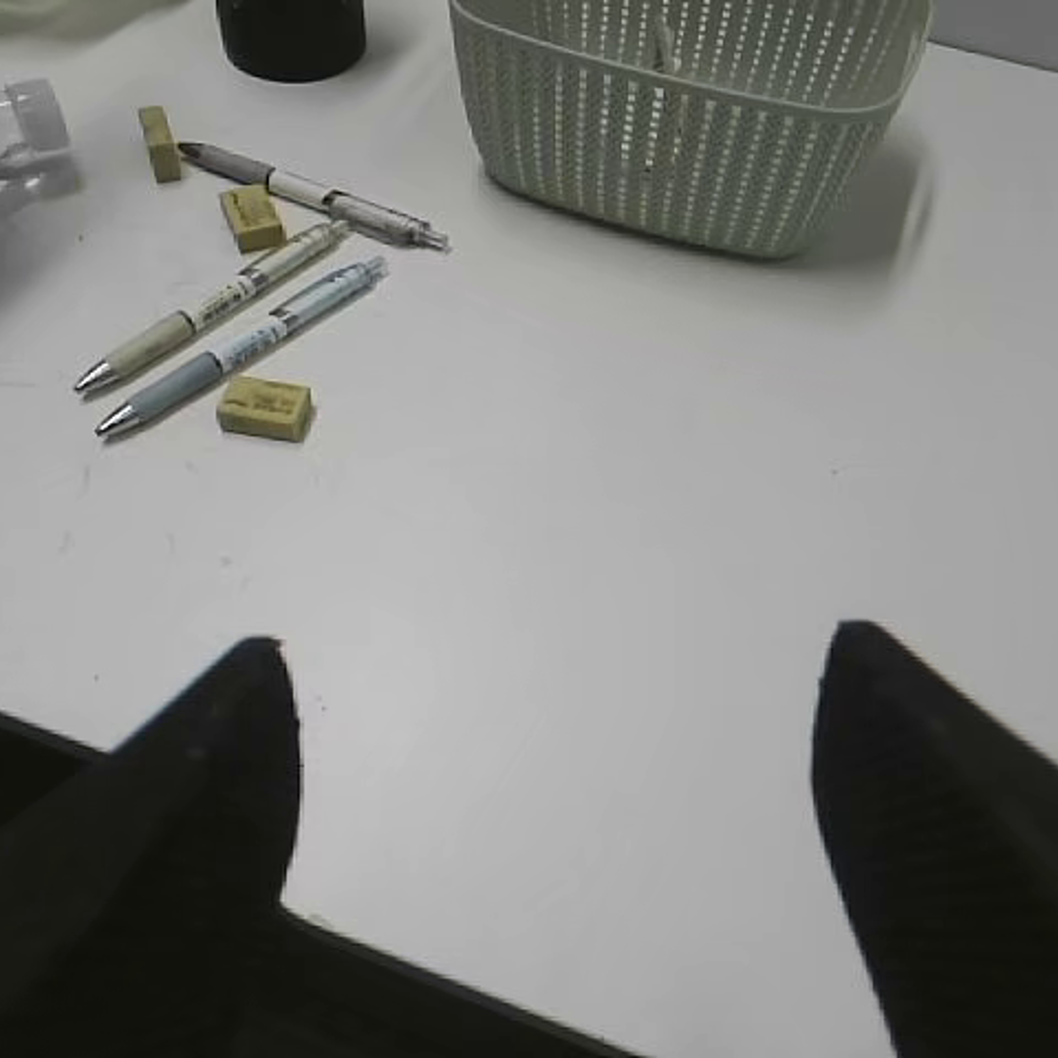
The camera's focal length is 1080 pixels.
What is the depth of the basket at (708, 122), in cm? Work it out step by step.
Real size ≈ 18.6 cm
Opposite edges: (472, 128), (884, 128)
Size in the image = 884 − 472 = 412 px
Distance from the camera = focal length × real size / size in the image = 1080 × 18.6 / 412 = 48.8 cm
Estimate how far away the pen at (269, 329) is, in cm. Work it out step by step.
Real size ≈ 14.4 cm
Opposite edges: (99, 436), (381, 260)
Size in the image = √((381 − 99)² + (436 − 260)²) = 332 px
Distance from the camera = focal length × real size / size in the image = 1080 × 14.4 / 332 = 46.8 cm
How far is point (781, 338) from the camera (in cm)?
48.3
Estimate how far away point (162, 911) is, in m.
0.083
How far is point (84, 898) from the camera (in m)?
0.072
